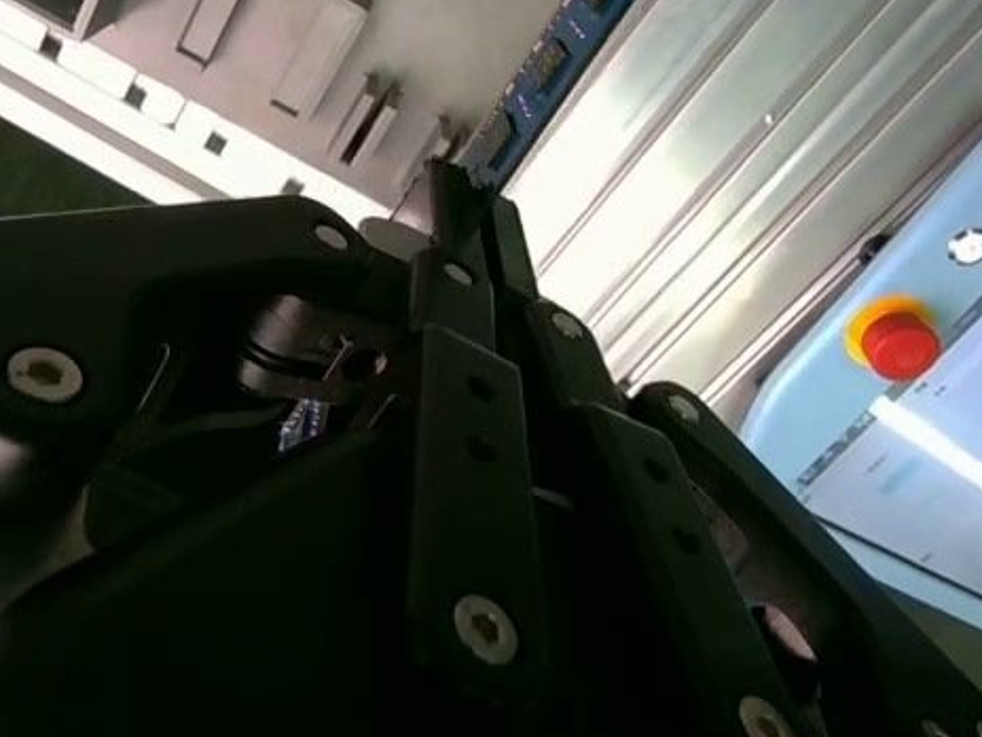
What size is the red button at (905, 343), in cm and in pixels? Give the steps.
Real size ≈ 2.7 cm
Endpoints: (871, 361), (931, 331)
Size in pixels = √((931 − 871)² + (361 − 331)²) = 67 px
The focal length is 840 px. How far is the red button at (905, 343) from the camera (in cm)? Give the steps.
Distance from the camera = focal length × real size / size in pixels = 840 × 2.7 / 67 = 33.9 cm
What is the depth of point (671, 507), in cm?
9.2
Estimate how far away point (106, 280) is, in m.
0.09
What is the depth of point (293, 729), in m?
0.06
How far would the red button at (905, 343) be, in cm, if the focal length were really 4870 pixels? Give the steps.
Distance from the camera = focal length × real size / size in pixels = 4870 × 2.7 / 67 = 196.3 cm
